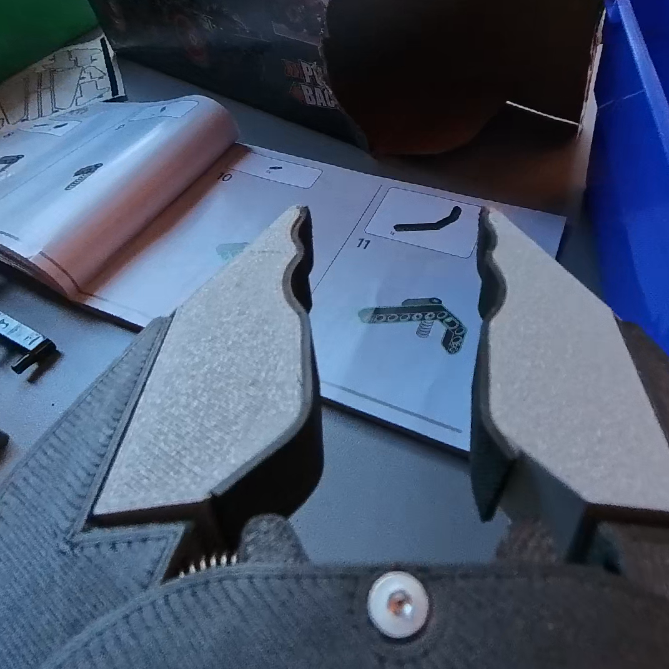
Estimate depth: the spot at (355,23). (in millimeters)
Approx. 221 millimetres.
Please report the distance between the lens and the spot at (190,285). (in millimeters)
Approx. 241 millimetres.
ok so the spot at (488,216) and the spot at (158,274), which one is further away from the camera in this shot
The spot at (158,274).
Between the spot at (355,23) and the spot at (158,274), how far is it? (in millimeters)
Approx. 152 millimetres.
